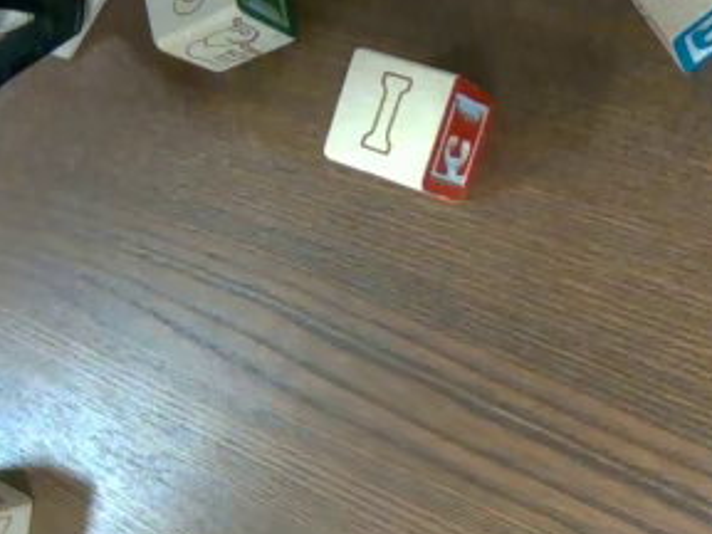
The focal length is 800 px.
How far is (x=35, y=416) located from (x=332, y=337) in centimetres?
13.1

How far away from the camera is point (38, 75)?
0.316 metres

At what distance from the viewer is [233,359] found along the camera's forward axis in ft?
0.882

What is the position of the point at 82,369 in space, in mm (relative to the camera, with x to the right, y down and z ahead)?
(-96, 37, 301)

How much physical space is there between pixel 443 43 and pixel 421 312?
79 millimetres

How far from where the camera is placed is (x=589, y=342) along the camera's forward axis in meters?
0.212

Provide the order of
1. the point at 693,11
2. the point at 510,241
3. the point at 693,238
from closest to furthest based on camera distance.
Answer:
the point at 693,11
the point at 693,238
the point at 510,241

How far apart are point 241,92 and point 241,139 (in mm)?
15

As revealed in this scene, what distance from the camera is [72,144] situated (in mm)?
307

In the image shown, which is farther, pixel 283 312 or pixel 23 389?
pixel 23 389

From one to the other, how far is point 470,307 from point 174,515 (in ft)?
0.425

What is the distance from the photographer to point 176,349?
0.281m

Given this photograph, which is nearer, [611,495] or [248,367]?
[611,495]

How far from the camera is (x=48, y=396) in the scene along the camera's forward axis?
0.309 m

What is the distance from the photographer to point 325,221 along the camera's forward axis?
0.254 metres

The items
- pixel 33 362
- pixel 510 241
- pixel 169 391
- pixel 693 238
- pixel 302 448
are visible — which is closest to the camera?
pixel 693 238

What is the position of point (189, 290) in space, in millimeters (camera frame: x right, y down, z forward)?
(-55, 8, 279)

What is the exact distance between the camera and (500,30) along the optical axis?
22.9cm

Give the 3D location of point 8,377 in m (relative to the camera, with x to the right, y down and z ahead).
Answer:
(-0.129, 0.042, 0.320)

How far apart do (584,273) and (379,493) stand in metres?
0.091

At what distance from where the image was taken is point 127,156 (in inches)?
11.59

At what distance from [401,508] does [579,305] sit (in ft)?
0.267

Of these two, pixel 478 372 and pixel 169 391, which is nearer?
pixel 478 372
